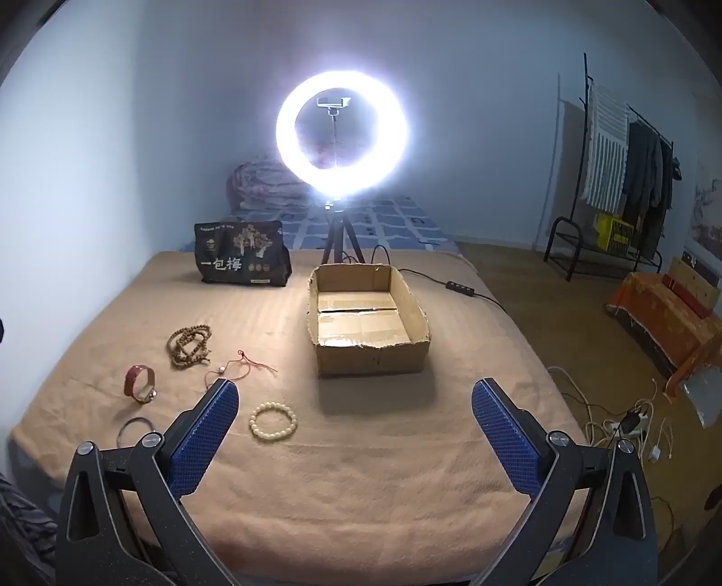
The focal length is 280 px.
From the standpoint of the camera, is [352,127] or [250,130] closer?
[352,127]

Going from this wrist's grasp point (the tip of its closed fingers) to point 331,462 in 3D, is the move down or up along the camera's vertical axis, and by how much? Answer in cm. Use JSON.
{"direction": "down", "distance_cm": 14.9}

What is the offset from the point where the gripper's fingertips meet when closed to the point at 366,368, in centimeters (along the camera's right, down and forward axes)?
(1.5, 6.0, 25.1)

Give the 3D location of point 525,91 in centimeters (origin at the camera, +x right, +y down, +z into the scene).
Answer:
(121.1, -148.5, 127.4)

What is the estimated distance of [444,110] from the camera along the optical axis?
143.2cm

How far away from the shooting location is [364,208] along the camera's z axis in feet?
4.36

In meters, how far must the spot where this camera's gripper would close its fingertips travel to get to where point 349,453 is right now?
0.21

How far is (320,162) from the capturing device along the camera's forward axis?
0.52 metres

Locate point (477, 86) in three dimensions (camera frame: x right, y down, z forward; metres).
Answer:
(0.816, -1.422, 1.309)

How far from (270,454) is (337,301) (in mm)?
333

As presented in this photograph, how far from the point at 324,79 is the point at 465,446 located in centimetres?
65.3

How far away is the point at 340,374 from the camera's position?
0.39 m

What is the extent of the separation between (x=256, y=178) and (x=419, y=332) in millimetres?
1162

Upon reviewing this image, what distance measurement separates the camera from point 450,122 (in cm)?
147.4

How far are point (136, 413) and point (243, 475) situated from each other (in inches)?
7.97

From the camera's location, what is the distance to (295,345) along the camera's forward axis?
44.7cm

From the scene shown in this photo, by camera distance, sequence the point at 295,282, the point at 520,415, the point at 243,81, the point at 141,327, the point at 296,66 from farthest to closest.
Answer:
the point at 296,66 > the point at 243,81 > the point at 295,282 > the point at 141,327 > the point at 520,415

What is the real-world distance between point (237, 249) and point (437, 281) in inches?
18.80

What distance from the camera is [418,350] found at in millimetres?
371

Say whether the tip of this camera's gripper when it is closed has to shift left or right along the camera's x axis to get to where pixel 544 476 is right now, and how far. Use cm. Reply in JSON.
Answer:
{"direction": "right", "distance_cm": 5.1}

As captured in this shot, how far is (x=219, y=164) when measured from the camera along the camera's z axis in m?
1.07

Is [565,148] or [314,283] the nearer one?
[314,283]

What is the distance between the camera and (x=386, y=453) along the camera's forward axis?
0.949 ft

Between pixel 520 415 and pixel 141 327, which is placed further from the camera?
pixel 141 327

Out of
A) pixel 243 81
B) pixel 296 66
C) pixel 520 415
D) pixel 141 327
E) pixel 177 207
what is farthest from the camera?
pixel 296 66

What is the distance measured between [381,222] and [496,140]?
122.8 cm

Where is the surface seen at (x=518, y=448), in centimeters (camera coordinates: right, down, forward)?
(5.0, 4.5, 6.5)
